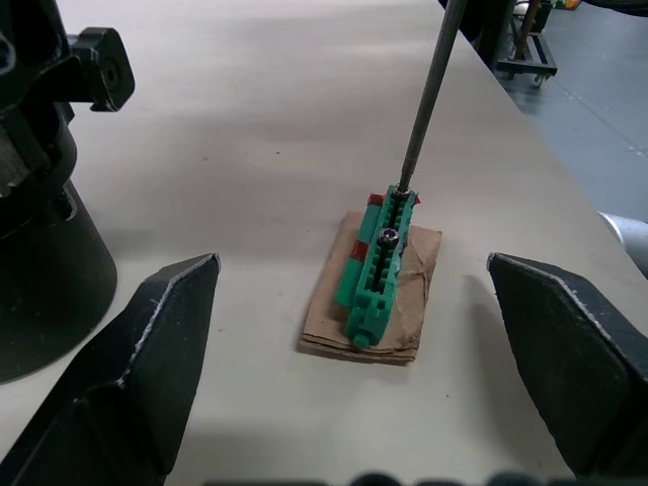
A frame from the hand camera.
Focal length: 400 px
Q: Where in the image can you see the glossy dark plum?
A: I don't see the glossy dark plum anywhere in the frame.
Q: Along the viewing direction, how far away is the tan rectangle, in inches?
A: ~4.3 inches.
Q: How far off is the spot at pixel 487,366 from whoever took this picture, in inches?
A: ~3.8 inches.
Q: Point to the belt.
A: I don't see the belt anywhere in the frame.
